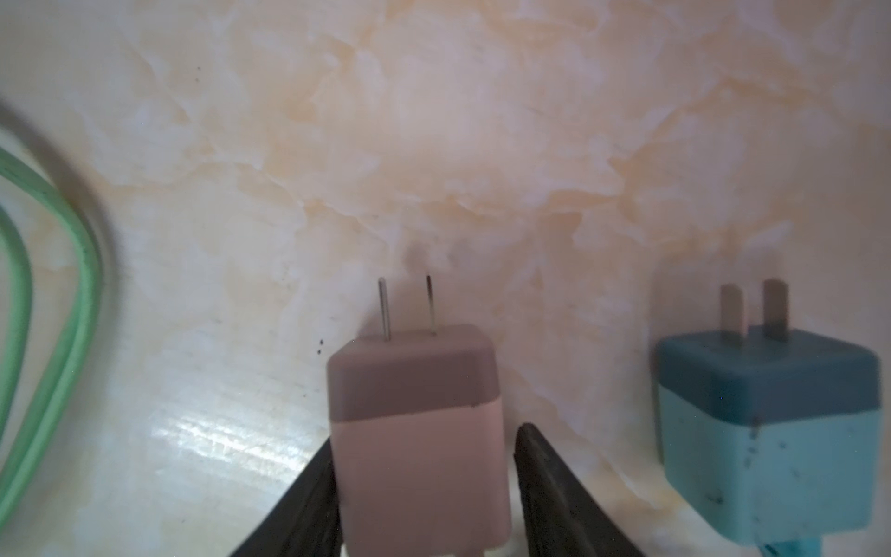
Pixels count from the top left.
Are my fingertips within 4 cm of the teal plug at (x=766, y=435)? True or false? false
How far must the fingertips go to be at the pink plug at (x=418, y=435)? The distance from the fingertips to the pink plug at (x=418, y=435) is 2.8 cm.
